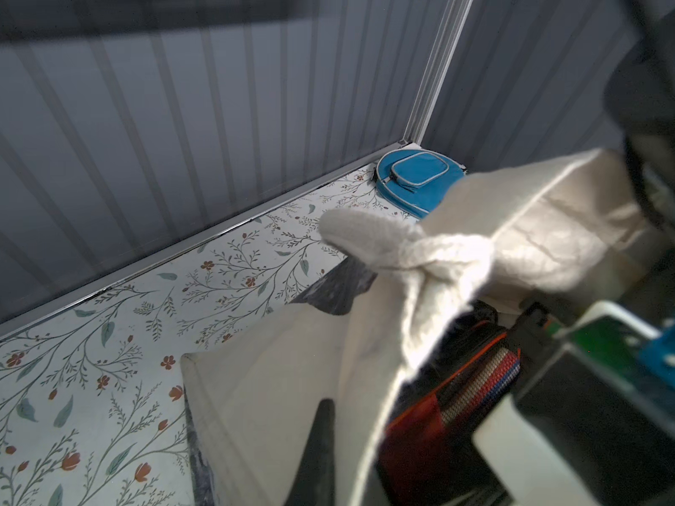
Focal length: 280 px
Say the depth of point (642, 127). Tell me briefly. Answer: The camera sees point (642, 127) at a depth of 9.8 cm.
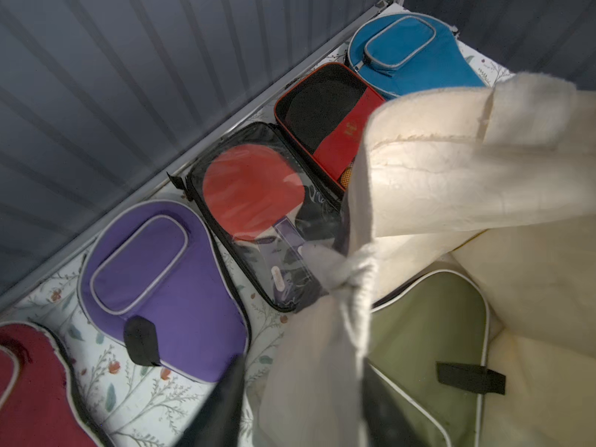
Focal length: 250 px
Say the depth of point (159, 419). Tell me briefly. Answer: The camera sees point (159, 419) at a depth of 32.8 cm.
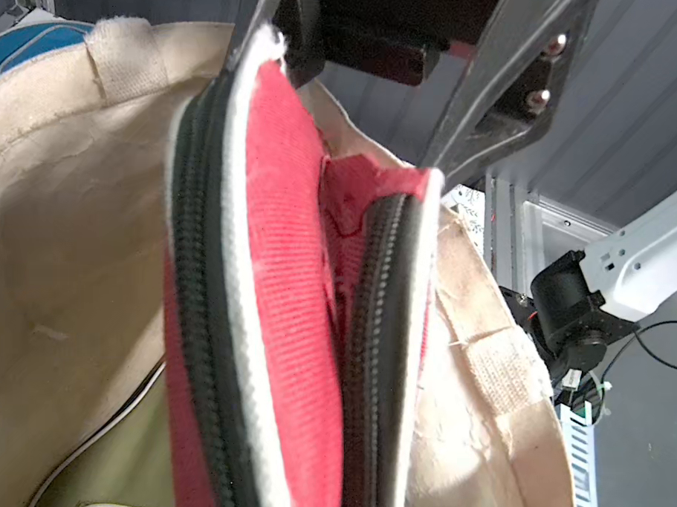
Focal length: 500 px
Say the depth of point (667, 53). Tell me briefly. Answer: The camera sees point (667, 53) at a depth of 67.3 cm.
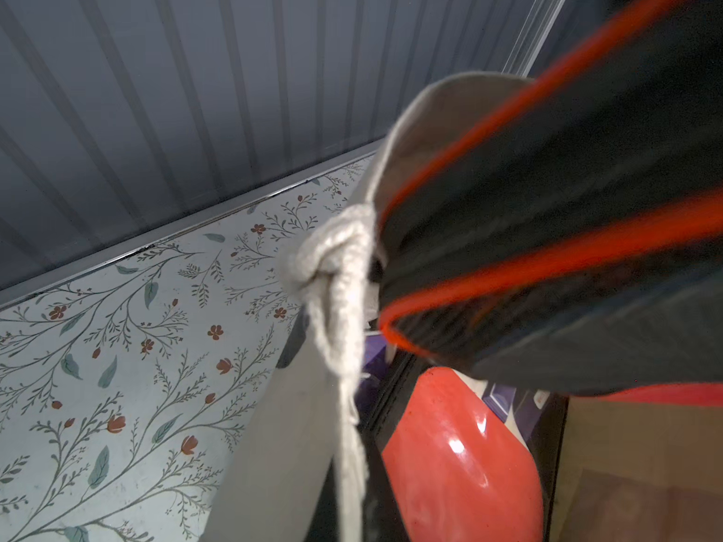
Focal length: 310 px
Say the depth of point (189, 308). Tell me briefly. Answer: The camera sees point (189, 308) at a depth of 36.7 cm.
